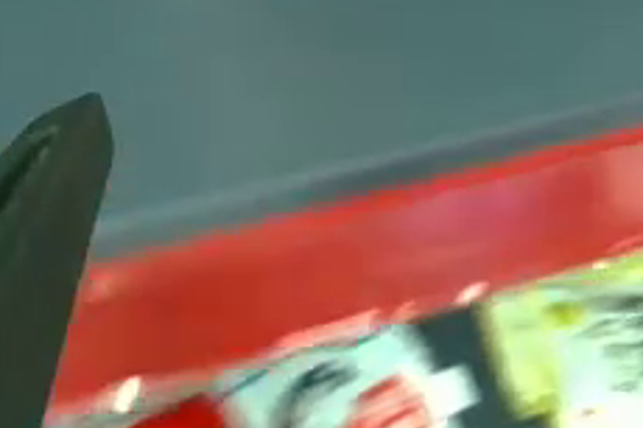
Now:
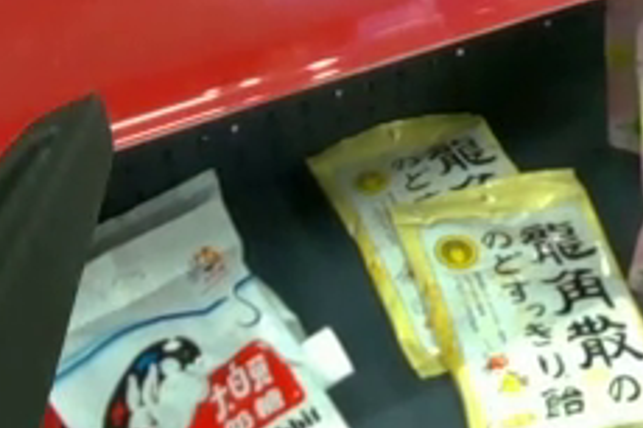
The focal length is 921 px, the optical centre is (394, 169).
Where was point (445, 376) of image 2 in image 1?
[543, 418]
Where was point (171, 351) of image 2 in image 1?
[327, 375]
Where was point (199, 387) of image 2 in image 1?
[347, 406]
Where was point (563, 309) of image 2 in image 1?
out of view
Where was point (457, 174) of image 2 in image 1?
hidden
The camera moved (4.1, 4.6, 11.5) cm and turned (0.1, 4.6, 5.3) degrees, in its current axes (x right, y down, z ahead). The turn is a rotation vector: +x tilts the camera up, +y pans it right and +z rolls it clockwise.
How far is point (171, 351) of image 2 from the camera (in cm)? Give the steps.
In image 1: (327, 375)
Lens distortion: small
Corrected for the turn = (327, 375) rotated by (-0.1, -4.6, -5.3) degrees = (272, 387)
Shift in x = 272 − 171 = 101 px
Pixels from centre = 272 − 394 = -122 px
Depth = (focal length × move right − pixels from centre × move ahead) ÷ shift = (921 × 4.1 − (-122) × 11.5) ÷ 101 = (3776.1 − (-1403)) ÷ 101 = 5179.1 ÷ 101 = 51.3 cm
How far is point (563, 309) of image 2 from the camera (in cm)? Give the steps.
In image 1: out of view, so can't triangulate
Depth ≈ 55.6 cm
